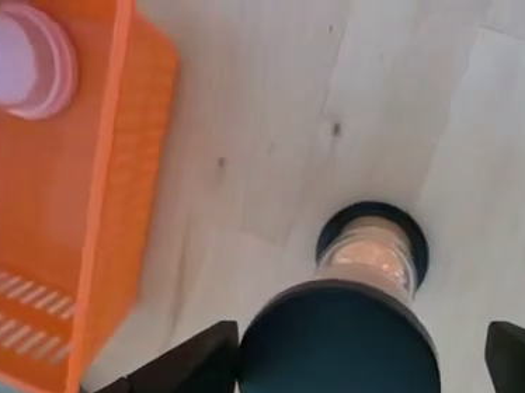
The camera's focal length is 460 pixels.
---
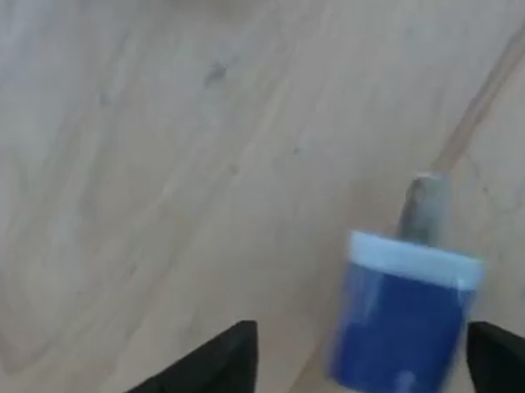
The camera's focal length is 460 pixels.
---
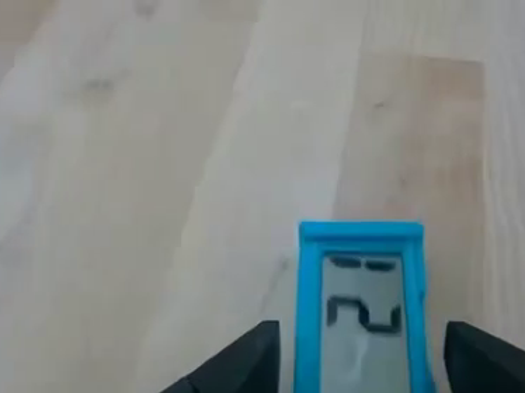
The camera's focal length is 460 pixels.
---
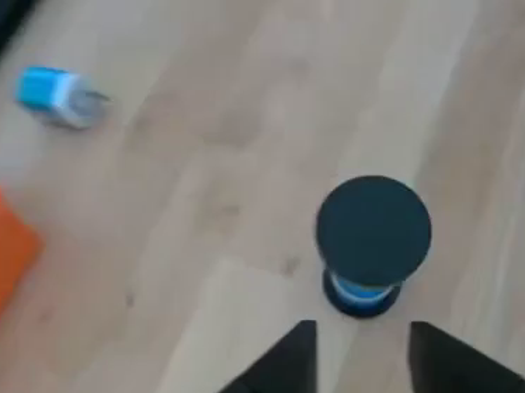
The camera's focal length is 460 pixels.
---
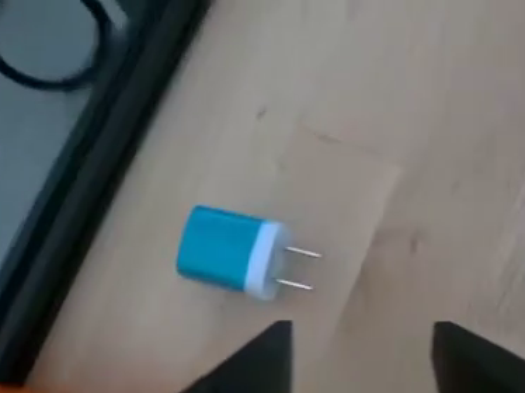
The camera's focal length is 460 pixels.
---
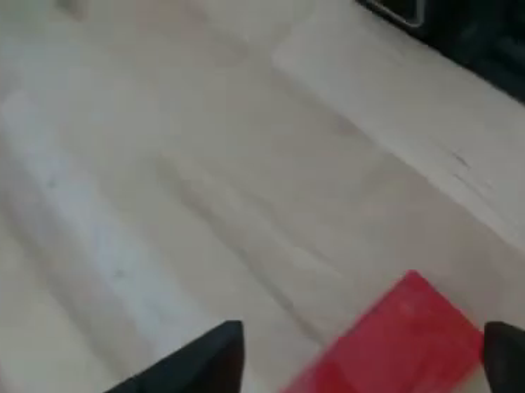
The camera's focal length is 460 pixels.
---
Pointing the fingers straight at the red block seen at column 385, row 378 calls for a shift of 0.010 m right and 0.026 m down.
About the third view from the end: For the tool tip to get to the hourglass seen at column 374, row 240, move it 0.011 m right, 0.002 m up and 0.070 m forward.
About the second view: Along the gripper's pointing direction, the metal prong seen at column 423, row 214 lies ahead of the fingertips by 0.016 m.
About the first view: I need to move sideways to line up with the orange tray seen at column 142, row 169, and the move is 0.077 m left.
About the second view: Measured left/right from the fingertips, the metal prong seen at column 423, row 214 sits 0.016 m right.
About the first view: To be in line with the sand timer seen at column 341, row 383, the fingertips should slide 0.006 m left.
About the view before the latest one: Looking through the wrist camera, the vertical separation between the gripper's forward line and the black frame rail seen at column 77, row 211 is 0.011 m up.
